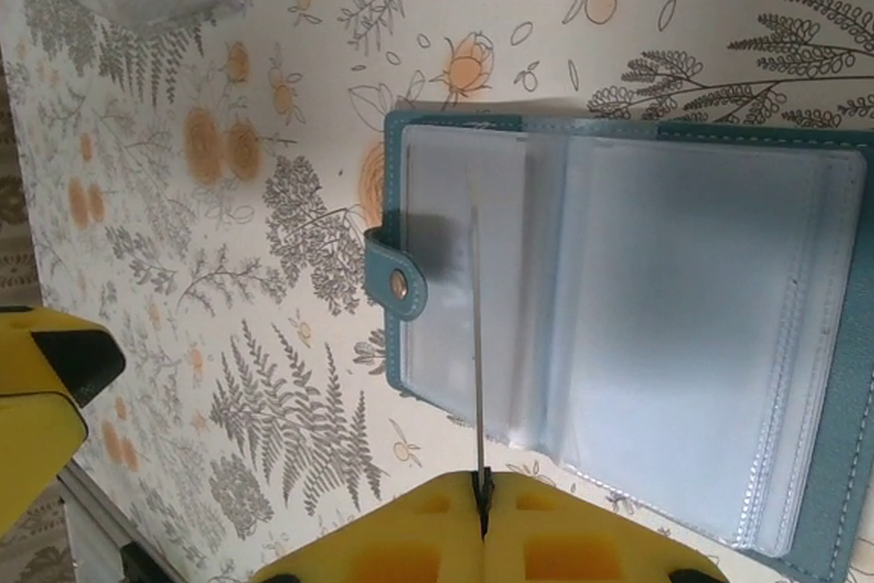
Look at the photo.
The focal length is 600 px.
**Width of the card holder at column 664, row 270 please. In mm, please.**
101 millimetres

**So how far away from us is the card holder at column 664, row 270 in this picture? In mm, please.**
148 millimetres

